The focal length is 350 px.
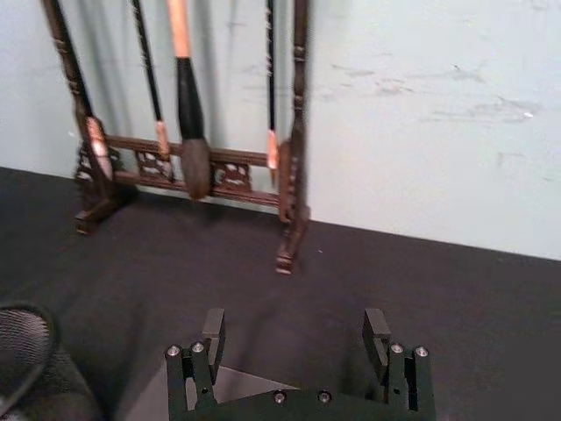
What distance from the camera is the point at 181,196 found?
1.581ft

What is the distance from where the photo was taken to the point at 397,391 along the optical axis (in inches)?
4.80

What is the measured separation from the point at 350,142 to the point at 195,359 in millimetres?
286

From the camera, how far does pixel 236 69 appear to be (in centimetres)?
36.3

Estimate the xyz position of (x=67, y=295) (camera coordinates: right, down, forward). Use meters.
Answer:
(-0.203, 0.082, 0.331)

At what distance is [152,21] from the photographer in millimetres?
367

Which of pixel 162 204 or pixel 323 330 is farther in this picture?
pixel 162 204

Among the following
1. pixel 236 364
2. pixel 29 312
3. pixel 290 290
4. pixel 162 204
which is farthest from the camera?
pixel 162 204

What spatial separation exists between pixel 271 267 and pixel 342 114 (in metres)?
0.173

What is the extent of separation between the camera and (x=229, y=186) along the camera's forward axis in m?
0.376

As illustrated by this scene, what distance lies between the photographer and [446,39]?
290 mm

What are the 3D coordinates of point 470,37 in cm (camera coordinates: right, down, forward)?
(15.9, -14.4, 28.3)

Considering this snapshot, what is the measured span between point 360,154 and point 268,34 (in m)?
0.157

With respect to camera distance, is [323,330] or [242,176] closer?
[323,330]

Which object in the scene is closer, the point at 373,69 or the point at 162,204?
the point at 373,69

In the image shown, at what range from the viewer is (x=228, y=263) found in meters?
0.366

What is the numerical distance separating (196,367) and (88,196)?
352 mm

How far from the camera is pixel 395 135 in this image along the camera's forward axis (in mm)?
346

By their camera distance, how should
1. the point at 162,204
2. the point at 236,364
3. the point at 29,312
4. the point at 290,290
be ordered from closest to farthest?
the point at 29,312
the point at 236,364
the point at 290,290
the point at 162,204

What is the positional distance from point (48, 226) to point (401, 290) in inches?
16.62

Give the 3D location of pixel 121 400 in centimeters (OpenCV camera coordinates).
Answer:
(-11.2, 13.5, 24.3)

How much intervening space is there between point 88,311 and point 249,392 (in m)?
0.170

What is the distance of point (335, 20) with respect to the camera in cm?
30.9
